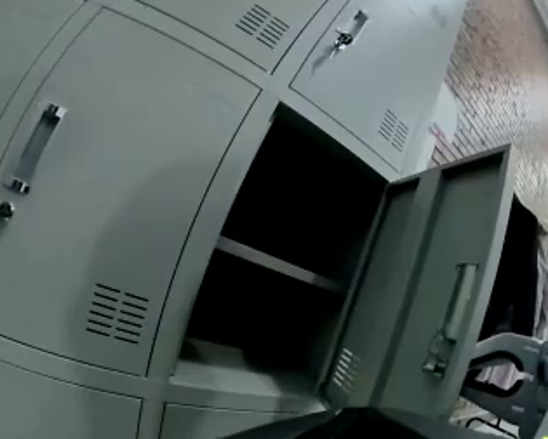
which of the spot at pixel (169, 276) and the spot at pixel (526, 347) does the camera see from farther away The spot at pixel (169, 276)
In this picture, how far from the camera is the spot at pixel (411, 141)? ~49.1 cm
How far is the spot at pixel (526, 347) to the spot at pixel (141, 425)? ~47.7 cm
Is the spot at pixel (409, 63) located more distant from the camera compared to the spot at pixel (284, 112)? Yes
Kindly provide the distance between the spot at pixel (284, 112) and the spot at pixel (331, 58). ~13.5 cm
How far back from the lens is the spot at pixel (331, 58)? ~43.2 cm
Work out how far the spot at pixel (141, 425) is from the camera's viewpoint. ~29.1 cm
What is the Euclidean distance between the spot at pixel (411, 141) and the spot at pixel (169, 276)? ~48.6 cm
